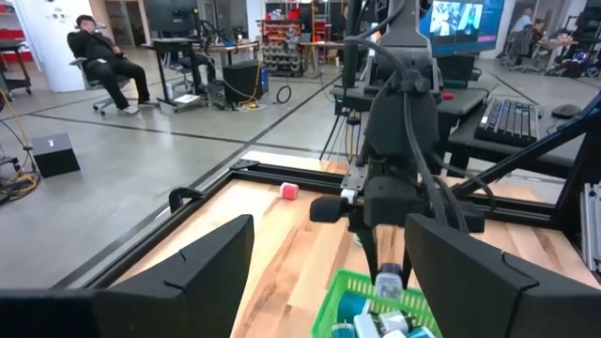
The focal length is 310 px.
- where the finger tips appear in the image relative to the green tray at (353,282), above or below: above
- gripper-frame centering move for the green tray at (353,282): right: 5.8 cm, down: 22.9 cm
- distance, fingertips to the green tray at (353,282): 33.9 cm
